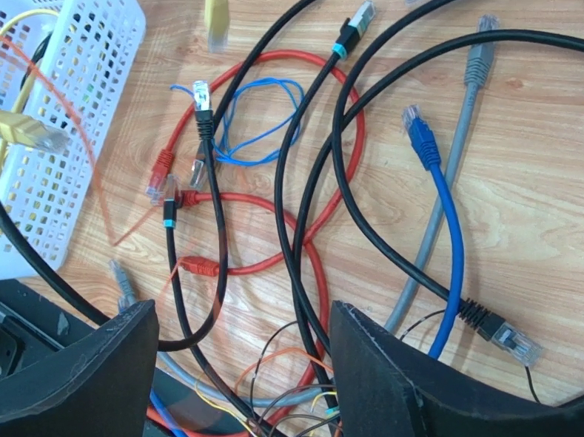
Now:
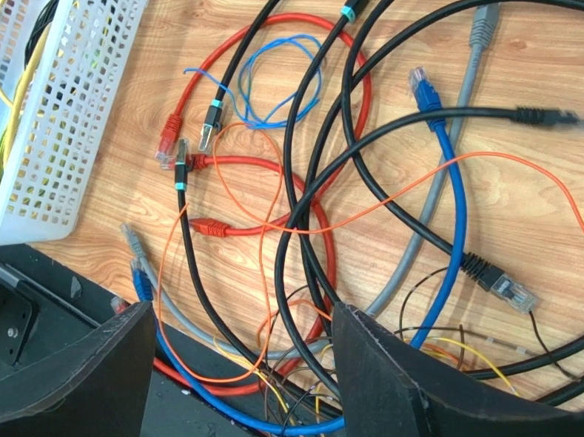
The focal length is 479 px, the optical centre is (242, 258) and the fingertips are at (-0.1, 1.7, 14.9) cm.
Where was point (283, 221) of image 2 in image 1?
[275, 260]
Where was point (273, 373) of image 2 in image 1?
[261, 422]
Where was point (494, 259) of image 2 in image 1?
[494, 305]
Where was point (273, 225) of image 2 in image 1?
[264, 265]
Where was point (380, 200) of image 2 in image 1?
[370, 239]
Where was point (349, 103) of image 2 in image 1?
[340, 141]
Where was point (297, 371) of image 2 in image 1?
[287, 419]
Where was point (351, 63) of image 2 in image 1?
[344, 100]
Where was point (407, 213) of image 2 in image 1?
[400, 254]
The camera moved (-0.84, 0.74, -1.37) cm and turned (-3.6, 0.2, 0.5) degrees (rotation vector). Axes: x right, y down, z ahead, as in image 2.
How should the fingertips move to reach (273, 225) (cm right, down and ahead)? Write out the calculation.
Same point in image 1: (264, 265)
Lens distortion: small
Without the rotation = (264, 265) rotated by (3.6, -0.2, -0.5) degrees = (262, 235)
Parallax in x = 262 − 273 = -11 px
Pixels from centre = 262 − 242 = 20 px
Depth = (focal length × move right − pixels from centre × move ahead) / parallax = (479 × (-0.84) − 20 × (-1.37)) / (-11) = (-402.36 − (-27.4)) / (-11) = -374.96 / (-11) = 34.1 cm
Right of the camera = (x − centre x) × depth / focal length = (273 − 242) × 34.1 / 479 = 2.2 cm
Down from the camera = (y − centre y) × depth / focal length = (225 − 258) × 34.1 / 479 = -2.3 cm
Offset = (right, down, depth) − fingertips = (2.2, -2.3, 34.1) − (-0.1, 1.7, 14.9) = (2.3, -4.0, 19.2) cm
Between the fingers? no
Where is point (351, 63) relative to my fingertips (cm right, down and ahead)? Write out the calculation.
Same point in image 1: (344, 100)
Lens distortion: small
Without the rotation = (344, 100) rotated by (3.6, -0.2, -0.5) degrees = (343, 65)
Parallax in x = 343 − 351 = -8 px, too small to triangulate
Depth by eye ≈ 31.9 cm
Right of the camera = (x − centre x) × depth / focal length = (351 − 242) × 31.9 / 479 = 7.3 cm
Down from the camera = (y − centre y) × depth / focal length = (63 − 258) × 31.9 / 479 = -13.0 cm
Offset = (right, down, depth) − fingertips = (7.3, -13.0, 31.9) − (-0.1, 1.7, 14.9) = (7.4, -14.7, 17.0) cm
Between the fingers? no
